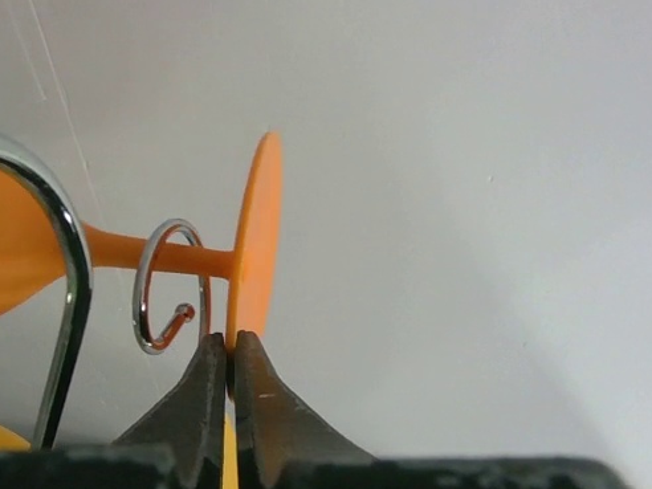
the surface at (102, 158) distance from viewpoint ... 32.3 centimetres.
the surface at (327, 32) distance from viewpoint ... 27.6 centimetres.
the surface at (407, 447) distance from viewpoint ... 57.2 centimetres.
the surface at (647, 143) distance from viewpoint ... 32.8 centimetres.
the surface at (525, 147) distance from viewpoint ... 32.7 centimetres.
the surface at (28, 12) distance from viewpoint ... 26.1 centimetres.
